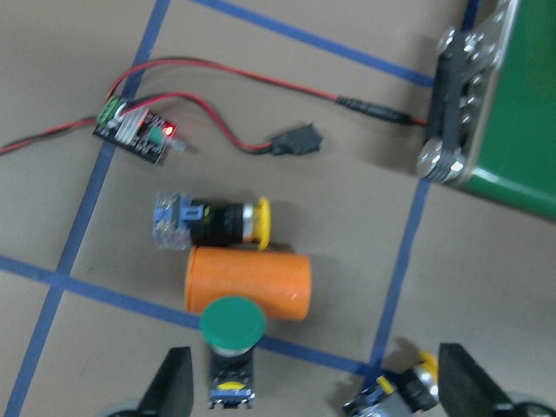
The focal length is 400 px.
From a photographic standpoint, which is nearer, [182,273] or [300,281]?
[300,281]

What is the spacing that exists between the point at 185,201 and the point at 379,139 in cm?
15.3

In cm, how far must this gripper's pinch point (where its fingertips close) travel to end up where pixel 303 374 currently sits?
13.5

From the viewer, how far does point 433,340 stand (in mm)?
296

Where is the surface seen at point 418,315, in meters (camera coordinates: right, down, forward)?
(0.101, 0.080, 0.297)

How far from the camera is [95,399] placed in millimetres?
264

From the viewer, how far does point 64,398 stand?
0.262m

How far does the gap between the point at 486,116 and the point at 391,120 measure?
2.63 inches

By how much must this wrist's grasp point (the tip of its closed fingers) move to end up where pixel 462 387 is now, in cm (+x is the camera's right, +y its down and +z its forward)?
(4.5, -0.2, -3.5)

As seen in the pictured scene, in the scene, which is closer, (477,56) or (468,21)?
(477,56)

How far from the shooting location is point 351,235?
29.8cm

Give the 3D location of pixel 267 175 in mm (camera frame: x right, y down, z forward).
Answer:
(-11, -23, 295)

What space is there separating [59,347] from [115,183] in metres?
0.115

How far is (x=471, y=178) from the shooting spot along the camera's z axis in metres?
0.272

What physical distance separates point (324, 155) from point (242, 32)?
11.3cm

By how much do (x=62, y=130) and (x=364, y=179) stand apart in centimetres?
22.0

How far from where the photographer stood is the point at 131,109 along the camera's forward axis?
0.283 m

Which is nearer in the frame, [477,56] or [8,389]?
[8,389]

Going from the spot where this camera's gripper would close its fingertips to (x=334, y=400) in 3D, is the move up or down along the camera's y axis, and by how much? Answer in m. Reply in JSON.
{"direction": "down", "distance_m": 0.077}

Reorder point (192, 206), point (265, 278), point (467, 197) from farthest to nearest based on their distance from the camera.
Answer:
point (467, 197), point (192, 206), point (265, 278)

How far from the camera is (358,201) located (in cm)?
30.2

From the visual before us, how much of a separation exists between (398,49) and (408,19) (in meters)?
0.028

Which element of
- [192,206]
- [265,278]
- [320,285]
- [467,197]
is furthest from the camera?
[467,197]

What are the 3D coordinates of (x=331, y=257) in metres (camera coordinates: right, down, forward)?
(0.036, 0.036, 0.294)

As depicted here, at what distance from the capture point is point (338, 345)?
11.30 inches

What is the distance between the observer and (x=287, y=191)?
0.296m

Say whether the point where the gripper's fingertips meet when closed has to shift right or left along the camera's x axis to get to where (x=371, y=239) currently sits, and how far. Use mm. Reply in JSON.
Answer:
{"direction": "right", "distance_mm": 55}
